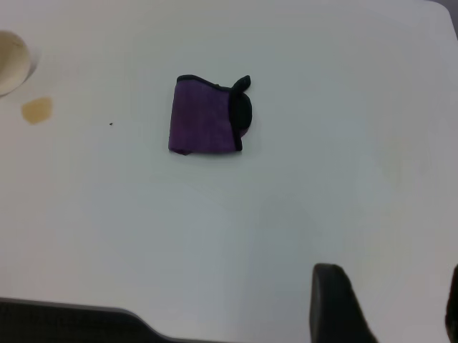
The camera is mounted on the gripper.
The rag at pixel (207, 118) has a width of 11.4 centimetres.
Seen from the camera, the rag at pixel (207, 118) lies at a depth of 57.6 centimetres.
